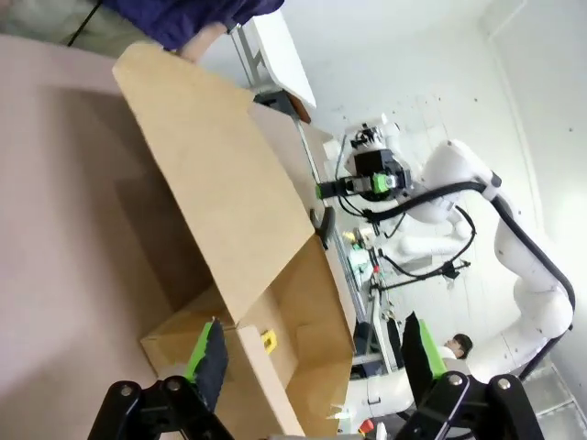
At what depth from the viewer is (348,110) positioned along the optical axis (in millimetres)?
3102

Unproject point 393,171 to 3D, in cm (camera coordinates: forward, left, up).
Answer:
(53.8, -16.7, 8.9)

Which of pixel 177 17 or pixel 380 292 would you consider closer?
pixel 177 17

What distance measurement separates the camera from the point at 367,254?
1875 mm

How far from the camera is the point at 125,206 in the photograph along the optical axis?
0.797ft

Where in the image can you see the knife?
(270,341)

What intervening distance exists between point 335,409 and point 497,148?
3.335m

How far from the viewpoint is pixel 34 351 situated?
0.136 m

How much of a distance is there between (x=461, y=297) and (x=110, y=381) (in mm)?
3697

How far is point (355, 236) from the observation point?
85.29 inches

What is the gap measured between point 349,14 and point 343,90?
1.023 meters

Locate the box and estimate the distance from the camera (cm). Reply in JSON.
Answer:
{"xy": [229, 237], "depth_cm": 21.6}

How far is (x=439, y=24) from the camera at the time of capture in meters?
2.518

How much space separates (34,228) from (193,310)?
0.440 feet

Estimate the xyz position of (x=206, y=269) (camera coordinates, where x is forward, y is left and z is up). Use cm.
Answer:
(32.5, 8.7, -4.5)

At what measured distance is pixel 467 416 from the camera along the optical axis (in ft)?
0.277

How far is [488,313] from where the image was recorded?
10.537 ft

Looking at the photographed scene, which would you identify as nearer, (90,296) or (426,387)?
(426,387)

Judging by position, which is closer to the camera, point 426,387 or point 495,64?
point 426,387
